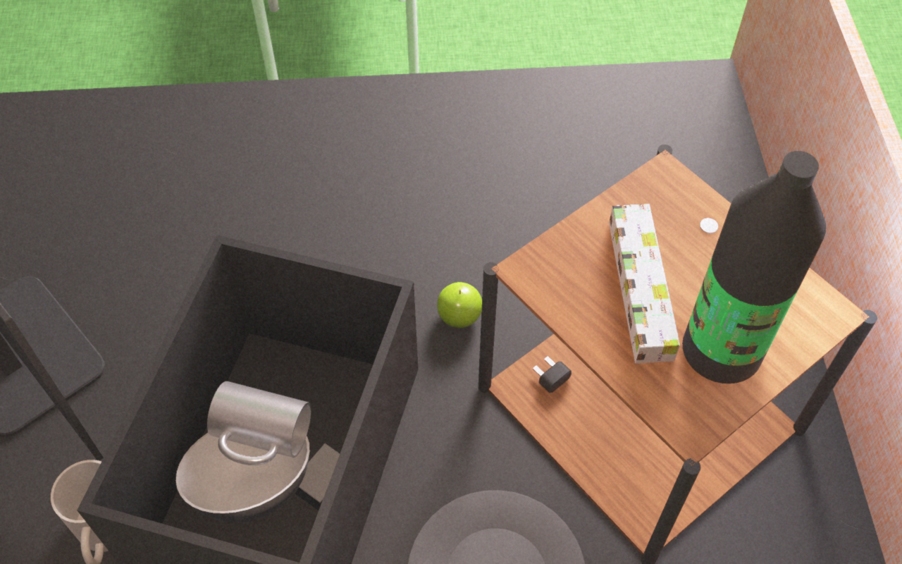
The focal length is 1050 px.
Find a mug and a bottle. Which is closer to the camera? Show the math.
Mug: pixel (258, 422), depth ≈ 125.2 cm
Bottle: pixel (755, 272), depth ≈ 95.9 cm
Depths: 95.9 < 125.2
Answer: bottle
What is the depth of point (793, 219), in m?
0.92
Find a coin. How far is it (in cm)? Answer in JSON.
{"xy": [709, 225], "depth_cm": 124.2}
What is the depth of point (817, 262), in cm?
148.0
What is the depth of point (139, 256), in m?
1.57
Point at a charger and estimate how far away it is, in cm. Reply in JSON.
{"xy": [553, 375], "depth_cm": 142.6}
